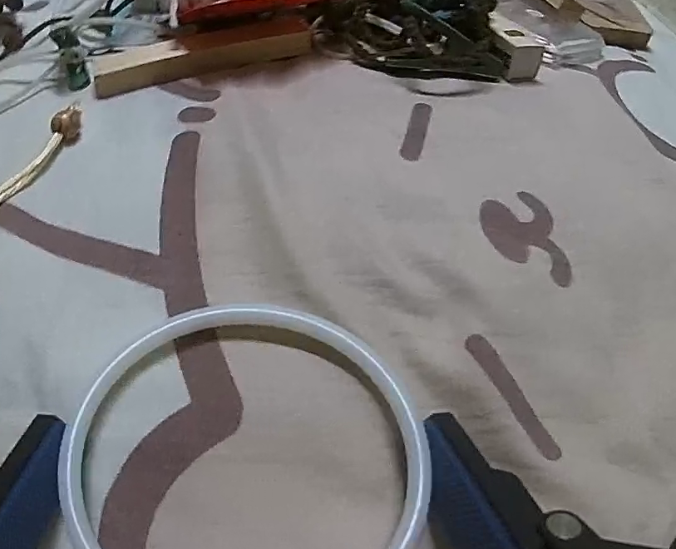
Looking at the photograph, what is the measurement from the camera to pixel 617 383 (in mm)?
120

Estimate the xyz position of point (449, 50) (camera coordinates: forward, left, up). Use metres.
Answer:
(0.197, -0.050, 0.092)

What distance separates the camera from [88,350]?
115 mm

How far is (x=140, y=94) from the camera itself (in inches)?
7.31

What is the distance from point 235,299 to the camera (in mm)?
128

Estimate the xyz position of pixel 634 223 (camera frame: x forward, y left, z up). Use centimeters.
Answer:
(15.9, -10.6, 1.8)

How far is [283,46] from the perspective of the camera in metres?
0.204

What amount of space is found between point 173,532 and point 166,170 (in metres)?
0.112

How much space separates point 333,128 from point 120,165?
7.4cm

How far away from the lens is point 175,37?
0.205 m

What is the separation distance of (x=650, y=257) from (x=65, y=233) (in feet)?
0.618

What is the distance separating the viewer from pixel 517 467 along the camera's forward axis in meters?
0.104

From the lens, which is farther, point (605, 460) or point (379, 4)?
point (379, 4)

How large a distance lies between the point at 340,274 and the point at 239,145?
0.062m

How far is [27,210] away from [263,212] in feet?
0.257

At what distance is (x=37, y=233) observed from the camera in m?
0.137

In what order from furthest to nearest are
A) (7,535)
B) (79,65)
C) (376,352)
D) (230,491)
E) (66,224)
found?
1. (79,65)
2. (66,224)
3. (376,352)
4. (230,491)
5. (7,535)

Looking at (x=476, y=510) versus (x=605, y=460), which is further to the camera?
(x=605, y=460)

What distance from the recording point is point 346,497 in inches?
3.93

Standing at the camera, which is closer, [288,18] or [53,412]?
[53,412]

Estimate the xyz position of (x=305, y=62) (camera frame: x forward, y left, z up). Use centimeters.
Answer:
(20.5, 1.1, 9.0)

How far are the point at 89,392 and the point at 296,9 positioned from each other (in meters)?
0.185

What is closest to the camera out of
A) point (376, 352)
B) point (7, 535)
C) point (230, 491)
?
point (7, 535)
